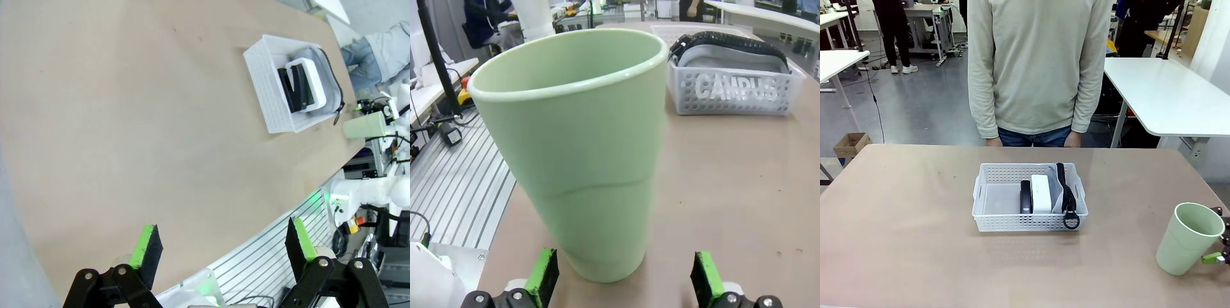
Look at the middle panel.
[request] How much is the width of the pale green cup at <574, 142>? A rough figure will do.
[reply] 7 cm
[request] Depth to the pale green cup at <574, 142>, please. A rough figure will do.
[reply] 8 cm
